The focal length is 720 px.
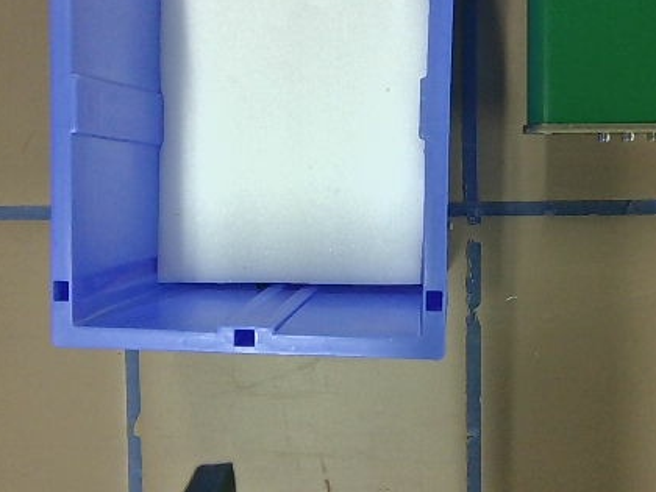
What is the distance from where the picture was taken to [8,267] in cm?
54.4

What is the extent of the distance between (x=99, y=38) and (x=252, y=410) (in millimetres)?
269

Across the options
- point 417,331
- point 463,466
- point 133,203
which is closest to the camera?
point 417,331

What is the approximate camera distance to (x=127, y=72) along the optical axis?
1.431 feet

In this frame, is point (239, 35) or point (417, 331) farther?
point (239, 35)

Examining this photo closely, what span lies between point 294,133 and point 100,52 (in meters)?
0.123

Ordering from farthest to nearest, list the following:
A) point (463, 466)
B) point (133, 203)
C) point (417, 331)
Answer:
point (463, 466) > point (133, 203) > point (417, 331)

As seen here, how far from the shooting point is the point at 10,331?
54.9cm

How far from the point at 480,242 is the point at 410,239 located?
5.8 centimetres

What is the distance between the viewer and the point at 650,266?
469mm

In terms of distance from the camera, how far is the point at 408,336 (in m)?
0.364

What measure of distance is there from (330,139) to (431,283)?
146mm

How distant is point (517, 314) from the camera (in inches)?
19.17

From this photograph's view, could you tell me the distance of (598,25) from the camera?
0.394 m

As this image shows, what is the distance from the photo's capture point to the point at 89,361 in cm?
54.1

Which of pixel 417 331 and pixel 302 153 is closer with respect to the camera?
pixel 417 331

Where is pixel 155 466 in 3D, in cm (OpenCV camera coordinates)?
(-12.3, 15.8, 54.1)

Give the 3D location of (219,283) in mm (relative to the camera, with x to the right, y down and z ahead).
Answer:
(-70, 24, 481)

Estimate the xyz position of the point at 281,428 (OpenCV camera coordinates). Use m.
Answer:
(-0.032, 0.129, 0.523)

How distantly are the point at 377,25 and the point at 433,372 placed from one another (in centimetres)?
23.6

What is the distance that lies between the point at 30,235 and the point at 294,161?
0.682ft

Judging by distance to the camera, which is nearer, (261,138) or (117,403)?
(261,138)

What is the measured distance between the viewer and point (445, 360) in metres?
0.498
